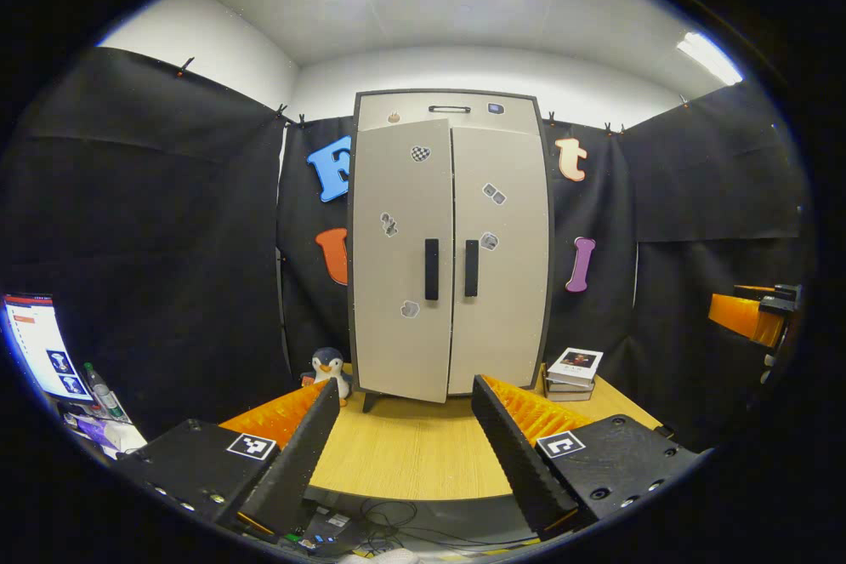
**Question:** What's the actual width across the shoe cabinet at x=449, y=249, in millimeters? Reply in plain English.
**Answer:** 374 mm or so.

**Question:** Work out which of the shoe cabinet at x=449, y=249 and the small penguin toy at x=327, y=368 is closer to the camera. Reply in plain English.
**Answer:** The shoe cabinet.

